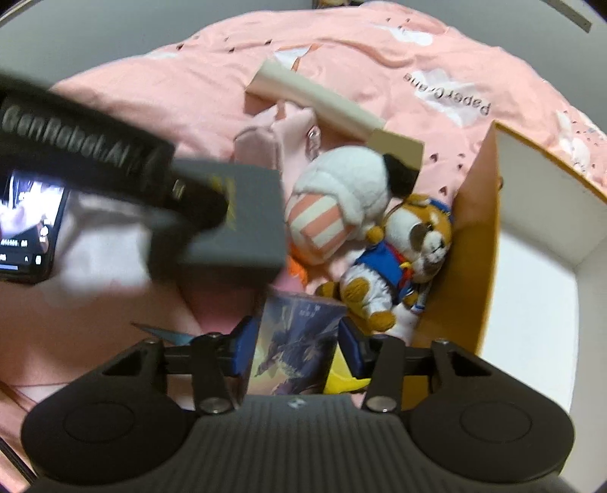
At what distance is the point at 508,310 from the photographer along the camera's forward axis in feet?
0.64

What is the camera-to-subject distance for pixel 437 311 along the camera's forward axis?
17.4 centimetres

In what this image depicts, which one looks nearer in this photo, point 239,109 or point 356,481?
point 356,481

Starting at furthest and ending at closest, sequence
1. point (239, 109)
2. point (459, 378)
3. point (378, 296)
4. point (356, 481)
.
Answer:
point (239, 109) > point (378, 296) > point (459, 378) > point (356, 481)

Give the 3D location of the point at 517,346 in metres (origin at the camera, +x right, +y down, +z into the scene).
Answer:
(0.193, 0.078, 0.178)

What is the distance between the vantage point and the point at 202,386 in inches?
2.47

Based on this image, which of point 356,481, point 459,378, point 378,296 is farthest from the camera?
point 378,296

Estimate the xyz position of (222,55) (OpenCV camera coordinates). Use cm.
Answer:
(-10.9, -30.3, 34.0)

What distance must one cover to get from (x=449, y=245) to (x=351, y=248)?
3.07 inches

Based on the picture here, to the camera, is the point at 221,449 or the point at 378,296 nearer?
the point at 221,449

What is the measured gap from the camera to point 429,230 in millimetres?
186

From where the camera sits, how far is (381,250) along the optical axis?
190mm

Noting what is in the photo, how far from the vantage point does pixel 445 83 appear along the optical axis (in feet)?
1.11

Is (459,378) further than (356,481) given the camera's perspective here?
Yes

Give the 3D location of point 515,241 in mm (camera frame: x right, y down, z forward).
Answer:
(234, -16, 231)

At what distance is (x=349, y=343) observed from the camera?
0.10 metres

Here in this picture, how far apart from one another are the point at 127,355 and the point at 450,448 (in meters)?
0.09

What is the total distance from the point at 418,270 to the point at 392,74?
34.7 cm

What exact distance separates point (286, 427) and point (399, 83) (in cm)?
45.4

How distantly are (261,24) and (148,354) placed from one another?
0.59 meters

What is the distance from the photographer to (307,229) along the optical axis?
0.604 ft

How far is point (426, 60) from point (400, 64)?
0.05 m

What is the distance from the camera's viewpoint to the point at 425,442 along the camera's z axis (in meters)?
0.04
